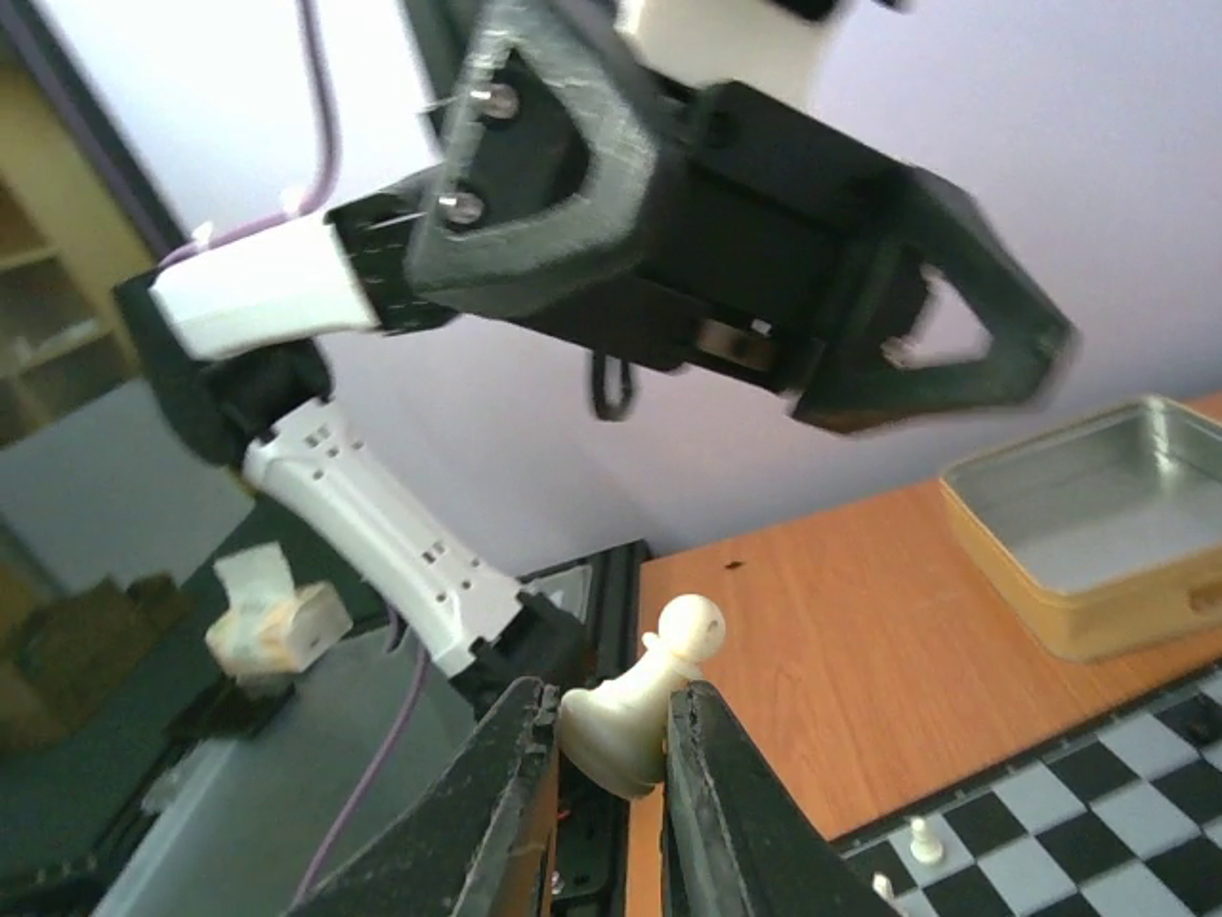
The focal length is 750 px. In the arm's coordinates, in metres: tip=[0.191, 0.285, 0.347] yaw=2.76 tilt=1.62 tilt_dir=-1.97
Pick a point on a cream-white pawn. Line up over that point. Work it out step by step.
Cream-white pawn: pixel (640, 717)
Spot straight below the gripper: (621, 709)
Error right in the image ≈ 0.004 m
Error up in the image ≈ -0.007 m
Image right, in the arm's axes = (cos(yaw), sin(yaw)) = (cos(2.76), sin(2.76)) = (-0.928, 0.372)
Image up, in the arm's axes = (-sin(yaw), cos(yaw)) = (-0.372, -0.928)
Move = error right · image right + error up · image up = 0.004 · (-0.928, 0.372) + (-0.007) · (-0.372, -0.928) = (-0.001, 0.008) m
New position = tip + move = (0.191, 0.285) + (-0.001, 0.008) = (0.190, 0.293) m
Length of the move = √((-0.001)² + 0.008²) = 0.008 m
Lined up to begin with (within 0.02 m)? 0.008 < 0.02, so yes
